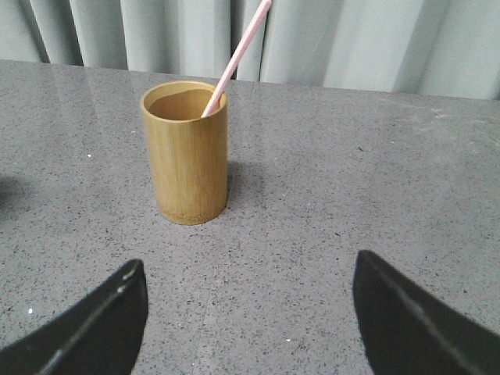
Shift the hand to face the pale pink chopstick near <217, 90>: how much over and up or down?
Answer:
33mm left, 21mm up
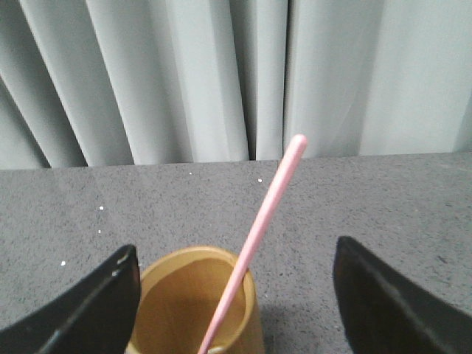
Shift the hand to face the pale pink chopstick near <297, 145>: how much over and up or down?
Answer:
31mm right, 13mm up
